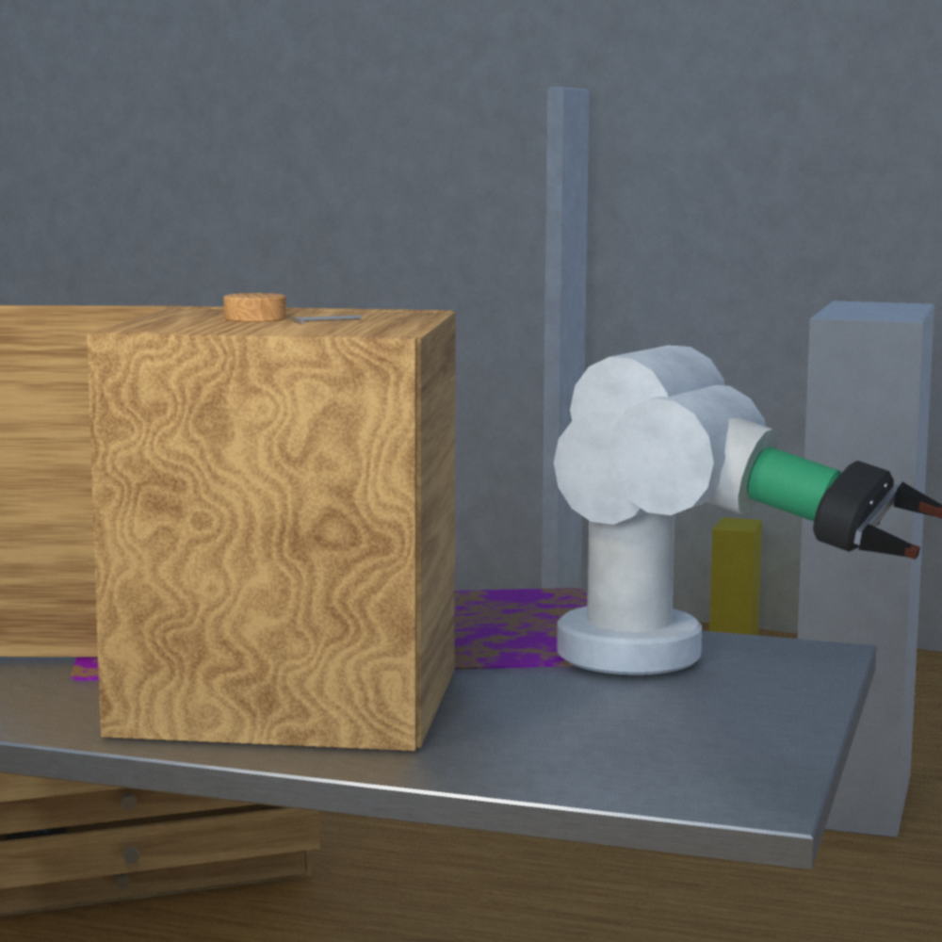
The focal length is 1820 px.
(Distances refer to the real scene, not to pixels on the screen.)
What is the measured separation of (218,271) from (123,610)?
13.386 feet

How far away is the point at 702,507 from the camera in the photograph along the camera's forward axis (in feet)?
16.249

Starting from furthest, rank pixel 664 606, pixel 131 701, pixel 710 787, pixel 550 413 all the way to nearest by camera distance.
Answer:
pixel 550 413 > pixel 664 606 > pixel 131 701 > pixel 710 787

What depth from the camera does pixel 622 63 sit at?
15.902 ft

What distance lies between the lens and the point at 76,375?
1.722 metres

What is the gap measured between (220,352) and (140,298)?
4.281 meters

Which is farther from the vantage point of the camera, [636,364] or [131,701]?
[636,364]

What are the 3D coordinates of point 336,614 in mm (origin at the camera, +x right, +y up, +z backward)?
(-111, -118, -1502)

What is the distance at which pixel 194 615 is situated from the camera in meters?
1.517

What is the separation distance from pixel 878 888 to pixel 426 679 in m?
1.943

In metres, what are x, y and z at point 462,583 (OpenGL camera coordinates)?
(-0.023, -0.329, -5.317)

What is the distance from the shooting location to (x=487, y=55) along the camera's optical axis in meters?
5.012

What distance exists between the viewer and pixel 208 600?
59.56 inches

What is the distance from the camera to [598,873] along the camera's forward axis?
10.830 feet

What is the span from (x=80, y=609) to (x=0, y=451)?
6.72 inches

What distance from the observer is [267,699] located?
1523 millimetres

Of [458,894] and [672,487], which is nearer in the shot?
[672,487]
